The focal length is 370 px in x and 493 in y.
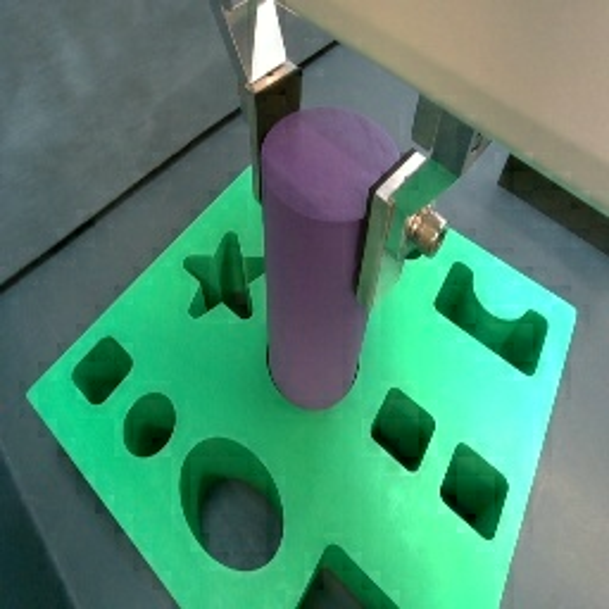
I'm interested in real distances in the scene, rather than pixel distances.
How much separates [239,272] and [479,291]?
0.161 m

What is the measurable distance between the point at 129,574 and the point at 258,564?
7.1cm

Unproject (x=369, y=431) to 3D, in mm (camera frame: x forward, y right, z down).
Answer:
(190, 37, 48)

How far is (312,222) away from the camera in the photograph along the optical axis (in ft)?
0.376

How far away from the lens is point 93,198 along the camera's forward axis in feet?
1.043

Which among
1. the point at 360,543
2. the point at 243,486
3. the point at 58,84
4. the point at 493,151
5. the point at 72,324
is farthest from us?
the point at 493,151

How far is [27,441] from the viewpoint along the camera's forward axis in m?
0.236

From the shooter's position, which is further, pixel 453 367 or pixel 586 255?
pixel 586 255

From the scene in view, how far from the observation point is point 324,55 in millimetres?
459

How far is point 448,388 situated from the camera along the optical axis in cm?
20.2

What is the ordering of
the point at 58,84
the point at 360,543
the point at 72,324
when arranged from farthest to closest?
the point at 58,84 > the point at 72,324 > the point at 360,543

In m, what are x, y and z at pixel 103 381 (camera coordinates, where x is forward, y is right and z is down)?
(0.225, -0.118, 0.034)

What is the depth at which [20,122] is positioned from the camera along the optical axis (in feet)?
0.941

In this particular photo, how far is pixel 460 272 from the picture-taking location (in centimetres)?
24.7

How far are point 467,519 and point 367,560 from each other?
0.274 feet

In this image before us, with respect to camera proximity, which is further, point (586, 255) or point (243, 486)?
point (586, 255)

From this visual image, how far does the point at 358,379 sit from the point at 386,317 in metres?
0.037

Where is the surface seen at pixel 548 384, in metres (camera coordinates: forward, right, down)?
(0.204, 0.139, 0.032)

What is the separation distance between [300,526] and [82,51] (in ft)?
1.078

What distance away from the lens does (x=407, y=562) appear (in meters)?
0.163

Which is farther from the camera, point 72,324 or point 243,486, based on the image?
point 72,324

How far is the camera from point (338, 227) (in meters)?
0.115

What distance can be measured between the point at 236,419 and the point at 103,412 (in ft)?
0.228
